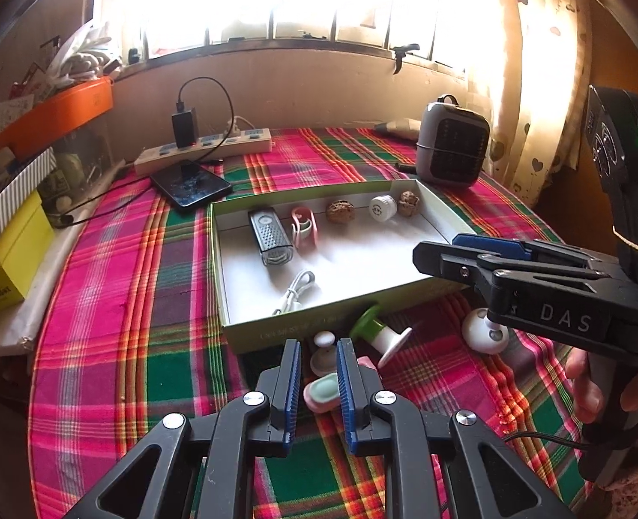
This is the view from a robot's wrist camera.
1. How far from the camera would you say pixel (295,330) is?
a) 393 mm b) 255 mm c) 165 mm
c
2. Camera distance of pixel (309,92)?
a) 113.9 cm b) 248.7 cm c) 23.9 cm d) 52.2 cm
d
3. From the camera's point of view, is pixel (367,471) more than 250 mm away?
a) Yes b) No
b
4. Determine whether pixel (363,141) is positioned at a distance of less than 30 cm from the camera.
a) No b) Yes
a
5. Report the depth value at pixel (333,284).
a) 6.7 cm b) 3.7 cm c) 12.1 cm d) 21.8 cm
d
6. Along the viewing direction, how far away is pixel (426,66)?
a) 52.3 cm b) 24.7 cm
a
